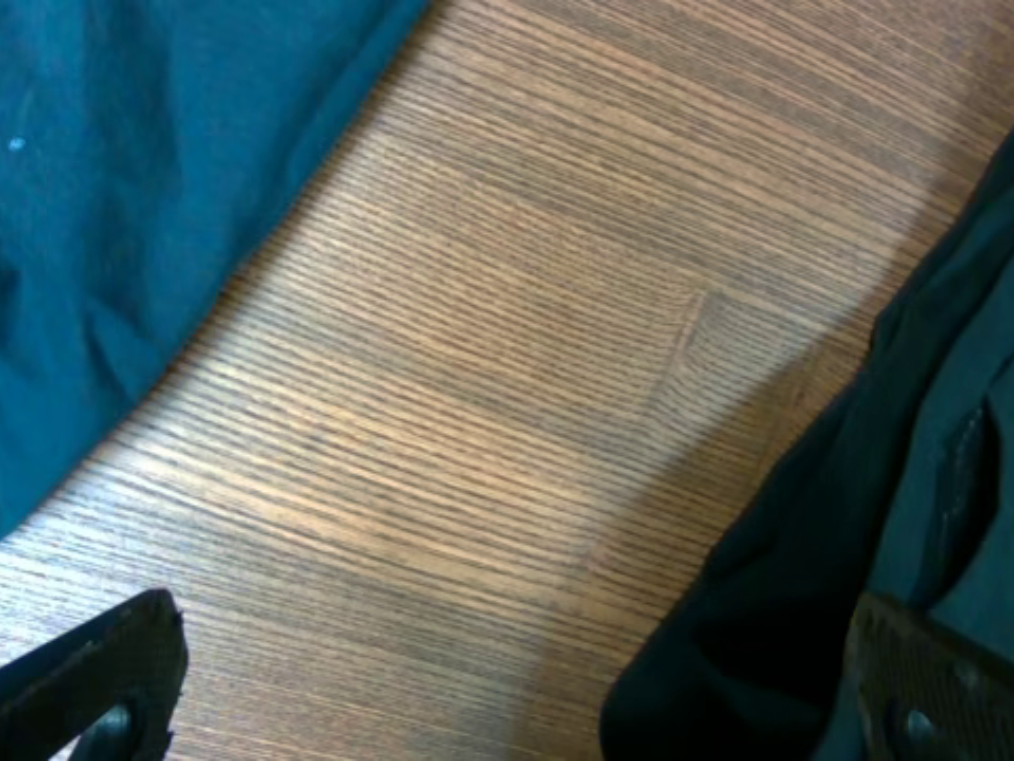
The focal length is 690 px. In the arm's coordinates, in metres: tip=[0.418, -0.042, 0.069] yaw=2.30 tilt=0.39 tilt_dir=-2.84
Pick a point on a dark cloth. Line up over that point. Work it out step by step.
Dark cloth: pixel (981, 489)
Where the gripper would land: (463, 483)
Gap right in the picture ≈ 0.143 m
Gap up in the picture ≈ -0.005 m
Picture right, in the arm's axes = (cos(yaw), sin(yaw)) = (cos(2.30), sin(2.30)) = (-0.666, 0.746)
Picture up, in the arm's axes = (-sin(yaw), cos(yaw)) = (-0.746, -0.666)
Move = gap right · picture right + gap up · picture up = 0.143 · (-0.666, 0.746) + (-0.005) · (-0.746, -0.666) = (-0.092, 0.110) m
Target = tip + move = (0.418, -0.042) + (-0.092, 0.110) = (0.326, 0.068) m
Distance to move = √((-0.092)² + 0.110²) = 0.143 m
Lined up before moving (within 0.02 m)? 0.143 ≥ 0.02, so no
